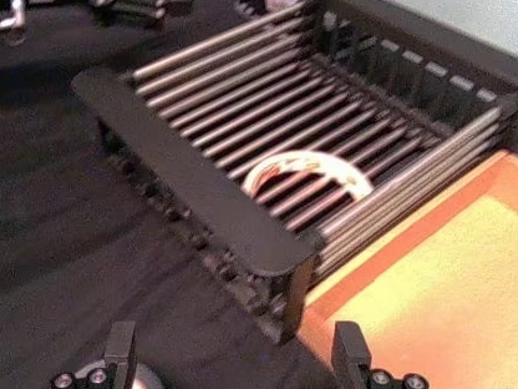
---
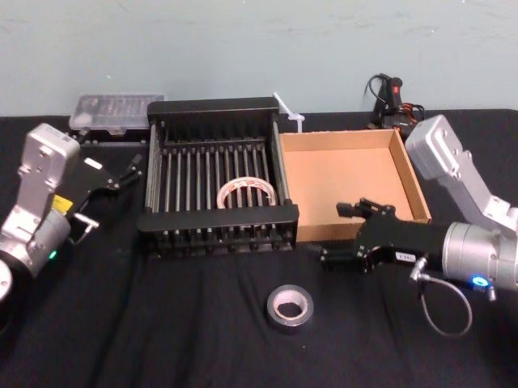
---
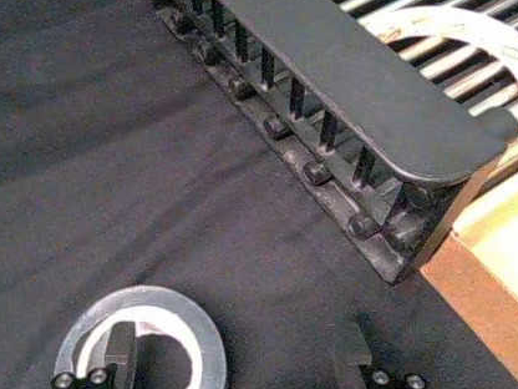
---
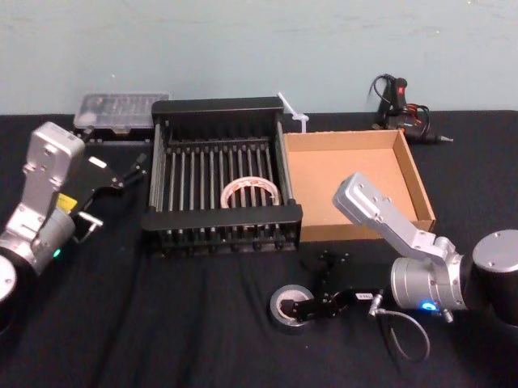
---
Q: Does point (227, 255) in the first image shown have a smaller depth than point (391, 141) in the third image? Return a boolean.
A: False
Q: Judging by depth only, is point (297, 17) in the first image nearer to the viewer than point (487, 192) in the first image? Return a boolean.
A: False
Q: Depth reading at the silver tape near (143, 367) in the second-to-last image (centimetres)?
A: 18.6
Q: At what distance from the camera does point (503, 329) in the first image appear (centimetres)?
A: 30.8
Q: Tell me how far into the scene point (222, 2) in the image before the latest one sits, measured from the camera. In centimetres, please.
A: 17.2
